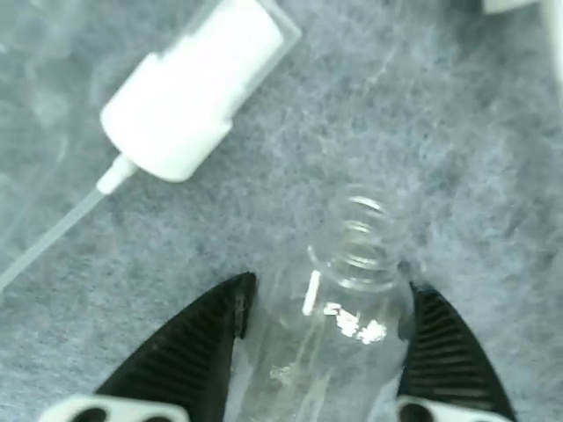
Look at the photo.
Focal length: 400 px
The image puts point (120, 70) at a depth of 9 centimetres.
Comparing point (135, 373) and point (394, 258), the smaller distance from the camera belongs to point (135, 373).
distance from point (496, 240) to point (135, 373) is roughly 10 centimetres
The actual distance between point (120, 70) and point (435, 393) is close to 10 centimetres.
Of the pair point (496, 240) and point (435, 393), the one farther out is point (496, 240).
